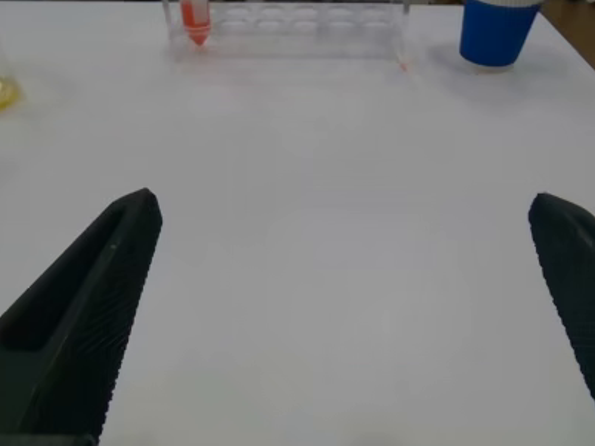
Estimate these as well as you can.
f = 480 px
the surface at column 296, row 352 z distance from camera	25.6 cm.
the surface at column 179, row 216 z distance from camera	33.2 cm.
the surface at column 267, row 11 z distance from camera	48.4 cm.
the surface at column 350, row 426 z distance from camera	22.7 cm.
the surface at column 368, row 110 z distance from camera	43.2 cm.
the surface at column 46, row 220 z distance from camera	33.0 cm.
